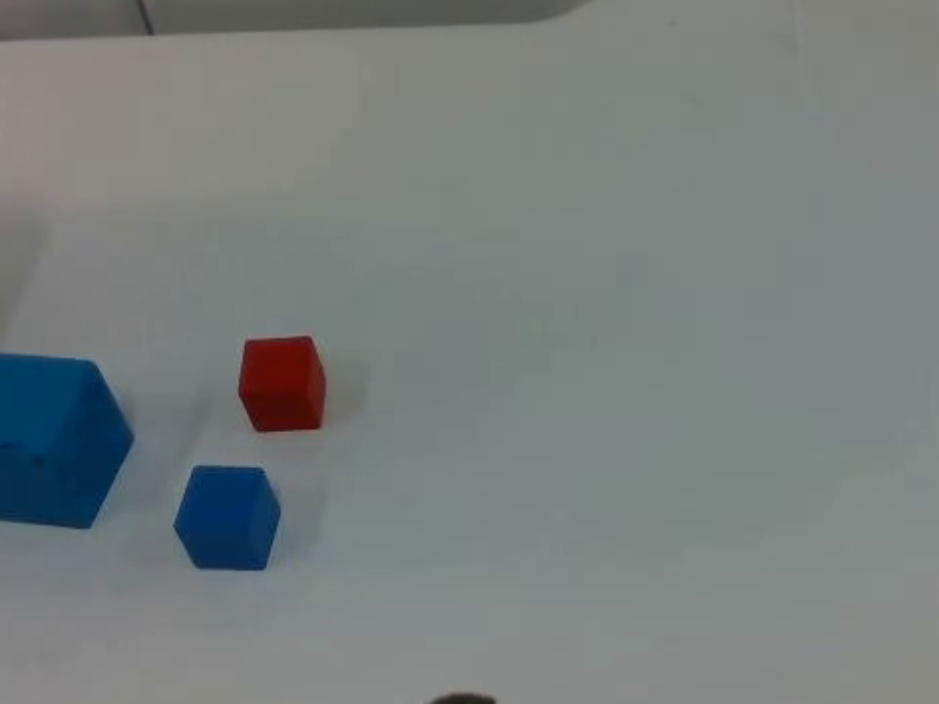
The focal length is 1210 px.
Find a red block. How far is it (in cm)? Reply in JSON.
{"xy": [285, 384], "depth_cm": 50.4}
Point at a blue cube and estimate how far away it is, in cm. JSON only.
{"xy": [28, 440], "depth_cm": 46.2}
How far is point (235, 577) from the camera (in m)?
0.48
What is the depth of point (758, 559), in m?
0.47
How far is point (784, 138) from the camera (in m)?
0.63
